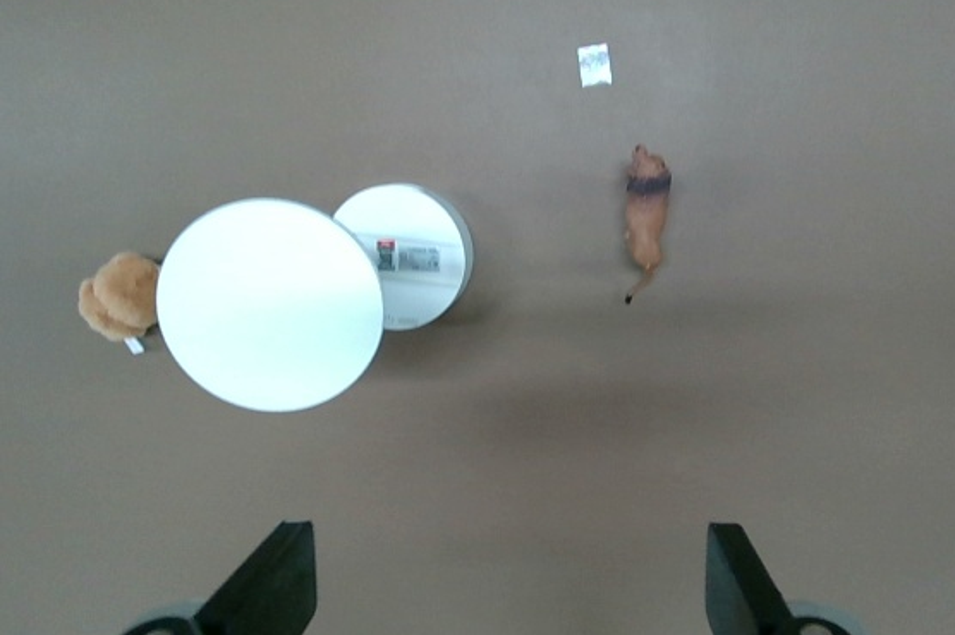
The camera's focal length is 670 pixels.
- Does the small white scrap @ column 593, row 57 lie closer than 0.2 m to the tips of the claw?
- no
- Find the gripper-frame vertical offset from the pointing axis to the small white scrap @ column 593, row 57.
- up: 0.213 m
